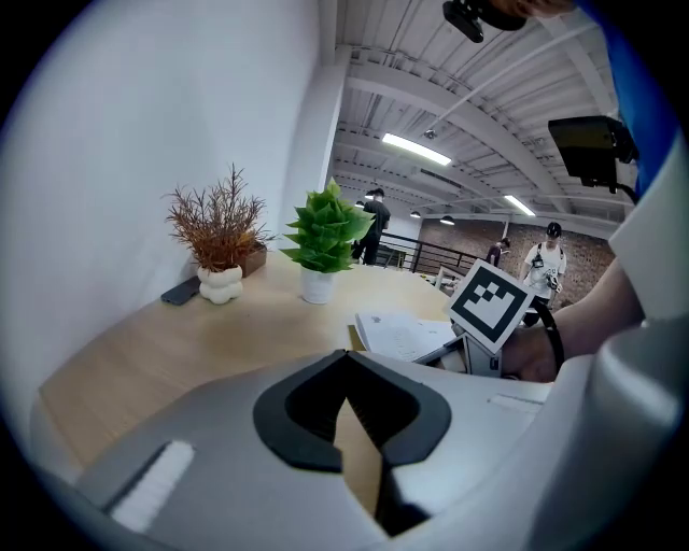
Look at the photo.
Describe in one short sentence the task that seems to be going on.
Someone seems to be using hand-held grippers to handle items on a wooden desk.
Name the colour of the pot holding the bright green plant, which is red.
The pot is white, not red.
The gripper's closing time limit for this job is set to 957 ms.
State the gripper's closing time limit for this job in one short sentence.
The gripper's closing time limit is 957 ms.
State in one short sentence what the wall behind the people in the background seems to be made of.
The wall seems to be made of brick.
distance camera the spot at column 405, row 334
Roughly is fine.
approx. 34 centimeters
